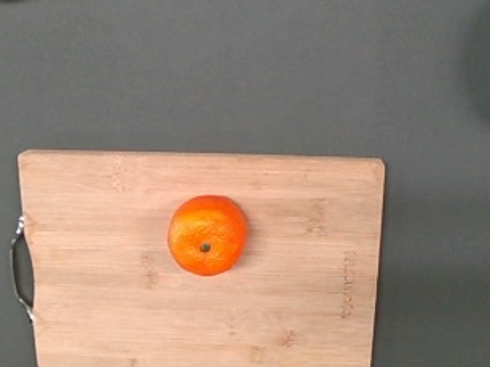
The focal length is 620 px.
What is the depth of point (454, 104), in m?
0.542
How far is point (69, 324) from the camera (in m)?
0.603
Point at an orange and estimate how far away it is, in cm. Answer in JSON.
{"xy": [208, 233], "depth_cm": 51.2}
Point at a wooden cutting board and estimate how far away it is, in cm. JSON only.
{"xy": [278, 324], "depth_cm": 59.1}
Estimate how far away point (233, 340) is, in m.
0.598
